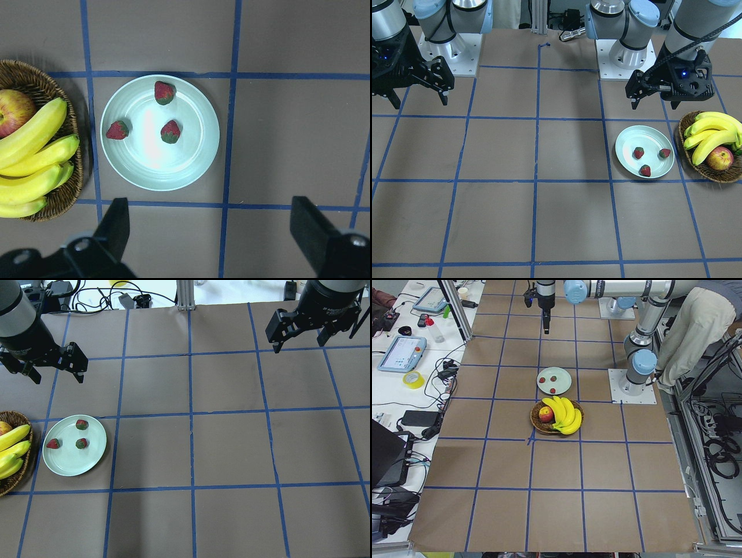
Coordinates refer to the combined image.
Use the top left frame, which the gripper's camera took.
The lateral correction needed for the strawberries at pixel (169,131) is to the left.
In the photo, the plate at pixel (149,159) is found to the left of the gripper.
